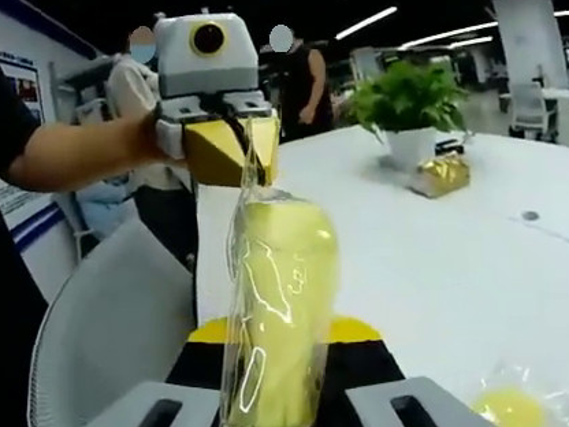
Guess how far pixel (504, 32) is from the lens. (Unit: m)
about 3.190 m

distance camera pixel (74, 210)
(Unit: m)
about 1.820 m

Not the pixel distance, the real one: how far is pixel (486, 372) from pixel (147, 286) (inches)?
about 17.7 in

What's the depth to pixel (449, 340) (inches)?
about 10.4 in

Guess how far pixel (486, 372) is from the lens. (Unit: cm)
about 20.3 cm

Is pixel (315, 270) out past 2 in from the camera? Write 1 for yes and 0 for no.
1

